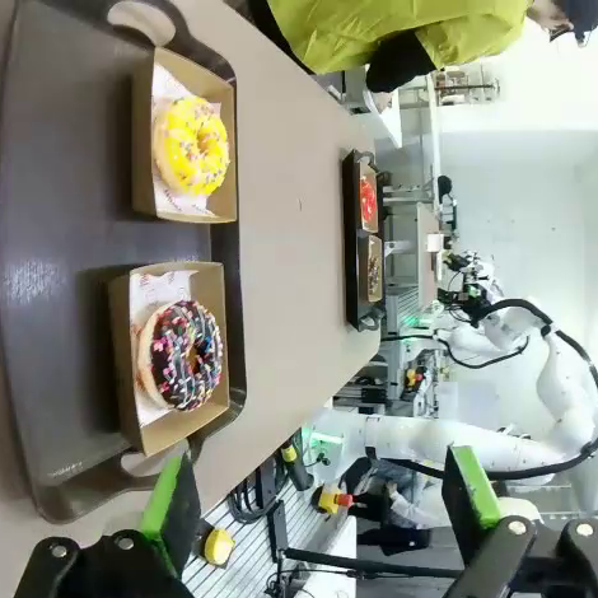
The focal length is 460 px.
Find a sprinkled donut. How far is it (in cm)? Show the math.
Pixel: (180, 340)
Endpoints: (180, 302), (180, 410)
Apparent span = 410 - 302 = 108 px
Physical span ≈ 8.9 cm
Distance from the camera = focal length · physical span / apparent span = 460 · 8.9 / 108 = 37.9 cm
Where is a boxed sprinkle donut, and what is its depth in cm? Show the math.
Pixel: (168, 311)
Endpoints: (165, 263), (177, 442)
Apparent span = √((177 - 165)² + (442 - 263)²) = 179 px
Physical span ≈ 15.1 cm
Distance from the camera = focal length · physical span / apparent span = 460 · 15.1 / 179 = 38.8 cm
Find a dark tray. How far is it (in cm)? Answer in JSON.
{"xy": [69, 232], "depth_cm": 29.2}
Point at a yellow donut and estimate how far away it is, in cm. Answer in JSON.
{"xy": [191, 145], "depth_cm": 36.1}
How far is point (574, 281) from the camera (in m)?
4.372
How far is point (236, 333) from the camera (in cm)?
48.2
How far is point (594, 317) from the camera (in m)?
4.102
